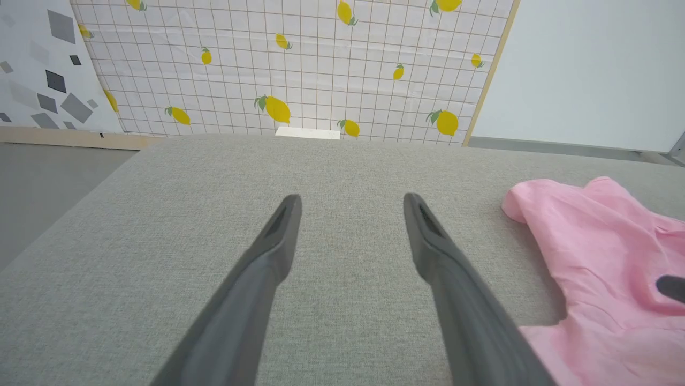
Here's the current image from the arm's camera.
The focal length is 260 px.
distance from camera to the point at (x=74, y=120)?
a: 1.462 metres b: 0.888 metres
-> b
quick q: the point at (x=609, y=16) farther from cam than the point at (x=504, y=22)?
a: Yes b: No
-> a
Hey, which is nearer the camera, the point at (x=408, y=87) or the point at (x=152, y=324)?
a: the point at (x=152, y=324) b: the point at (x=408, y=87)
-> a
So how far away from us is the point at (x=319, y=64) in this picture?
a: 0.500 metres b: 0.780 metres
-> b
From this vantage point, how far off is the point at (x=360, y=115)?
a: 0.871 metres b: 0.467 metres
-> a
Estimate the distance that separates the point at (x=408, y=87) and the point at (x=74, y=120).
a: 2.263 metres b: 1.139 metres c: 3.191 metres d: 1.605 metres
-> b
